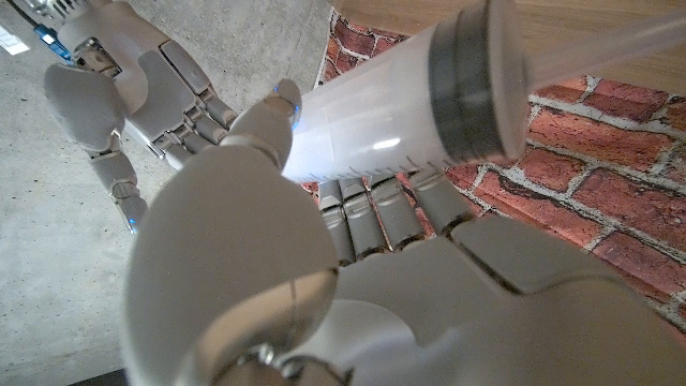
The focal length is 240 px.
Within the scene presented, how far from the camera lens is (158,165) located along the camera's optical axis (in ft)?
2.422

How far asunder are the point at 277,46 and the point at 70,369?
1347mm

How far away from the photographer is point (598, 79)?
40.6 centimetres

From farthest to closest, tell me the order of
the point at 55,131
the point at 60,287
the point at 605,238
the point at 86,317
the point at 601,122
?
the point at 86,317 → the point at 60,287 → the point at 55,131 → the point at 601,122 → the point at 605,238

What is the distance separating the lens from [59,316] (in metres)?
0.795

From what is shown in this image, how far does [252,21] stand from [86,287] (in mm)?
960

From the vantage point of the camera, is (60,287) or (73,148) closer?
(73,148)

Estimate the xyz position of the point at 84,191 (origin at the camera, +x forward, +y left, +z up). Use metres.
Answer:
(0.664, 0.706, 0.021)

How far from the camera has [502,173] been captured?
0.474 meters

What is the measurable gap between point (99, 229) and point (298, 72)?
793mm

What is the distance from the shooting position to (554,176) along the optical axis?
41.2 centimetres

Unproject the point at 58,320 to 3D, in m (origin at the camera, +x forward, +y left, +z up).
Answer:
(0.797, 0.933, -0.369)

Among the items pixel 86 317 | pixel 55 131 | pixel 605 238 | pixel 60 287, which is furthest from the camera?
pixel 86 317

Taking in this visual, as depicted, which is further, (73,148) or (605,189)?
(73,148)

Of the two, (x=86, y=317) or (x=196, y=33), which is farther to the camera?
(x=86, y=317)

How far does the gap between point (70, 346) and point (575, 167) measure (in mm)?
1545

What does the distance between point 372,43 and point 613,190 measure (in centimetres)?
71.2

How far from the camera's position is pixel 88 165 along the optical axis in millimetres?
642

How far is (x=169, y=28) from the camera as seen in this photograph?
60.6 centimetres

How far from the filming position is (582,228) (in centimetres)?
37.1

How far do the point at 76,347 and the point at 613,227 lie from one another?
5.075 feet

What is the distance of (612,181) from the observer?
36.2 centimetres

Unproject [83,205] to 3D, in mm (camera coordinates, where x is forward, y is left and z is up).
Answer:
(679, 725, -15)
